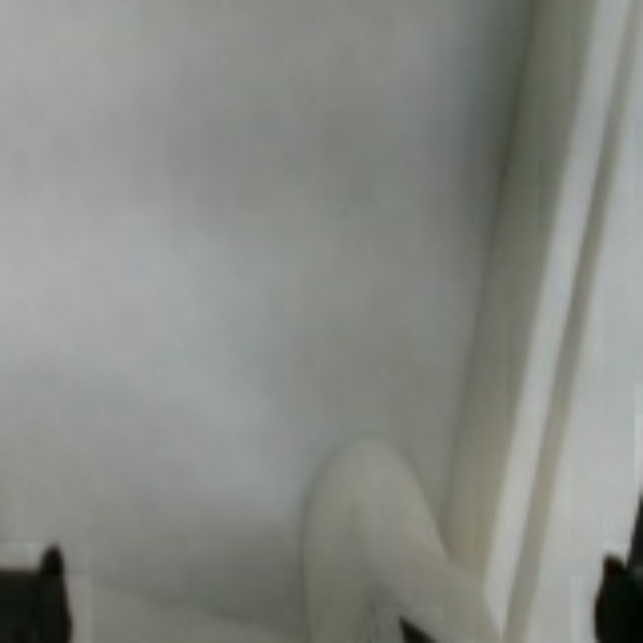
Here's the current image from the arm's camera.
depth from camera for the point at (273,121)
14.4 centimeters
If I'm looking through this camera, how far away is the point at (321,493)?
15.7 centimeters
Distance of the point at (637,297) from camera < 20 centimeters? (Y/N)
Y
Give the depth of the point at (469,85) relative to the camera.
14.8 centimeters
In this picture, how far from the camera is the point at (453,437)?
16.2 centimeters
